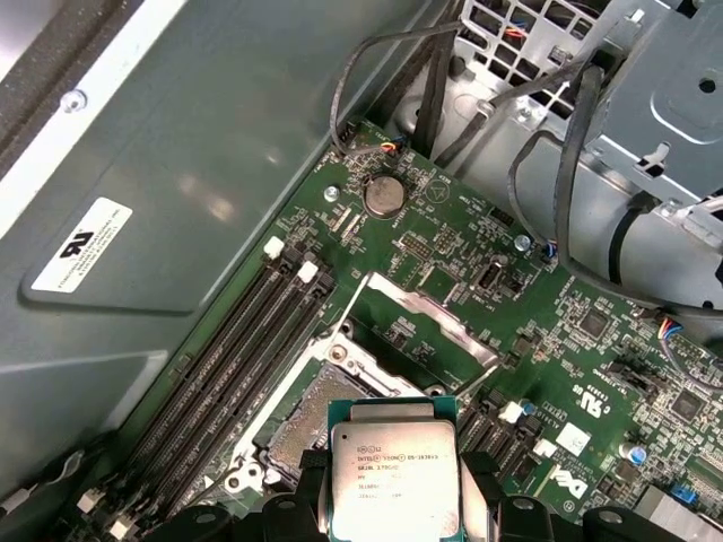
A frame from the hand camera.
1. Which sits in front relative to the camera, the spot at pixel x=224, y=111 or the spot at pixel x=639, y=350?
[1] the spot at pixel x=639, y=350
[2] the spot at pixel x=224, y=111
[2]
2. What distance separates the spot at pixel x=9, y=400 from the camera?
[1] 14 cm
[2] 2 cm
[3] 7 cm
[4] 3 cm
[1]
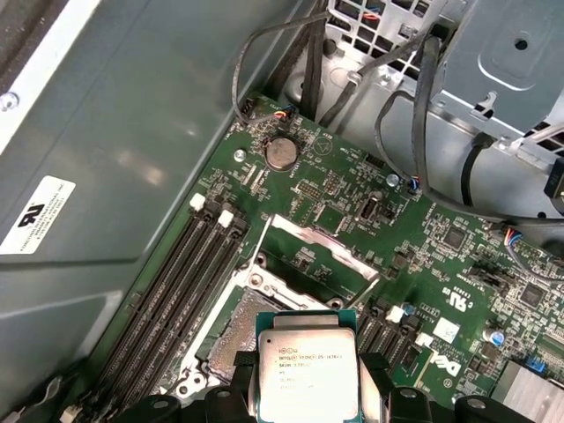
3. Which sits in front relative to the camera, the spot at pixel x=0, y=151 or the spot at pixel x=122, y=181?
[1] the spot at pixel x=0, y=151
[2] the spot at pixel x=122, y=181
[1]
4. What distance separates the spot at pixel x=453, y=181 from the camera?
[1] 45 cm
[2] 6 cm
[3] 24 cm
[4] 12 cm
[3]
